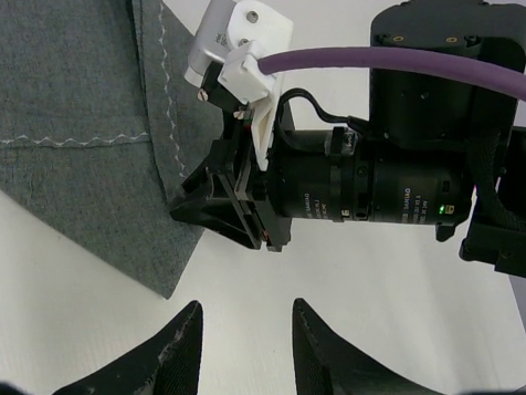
jaw tips to the cloth at 54,83 forward along the tool axis:
25.5 centimeters
the cloth at 54,83 offset from gripper (L/R):
15.9 centimeters left
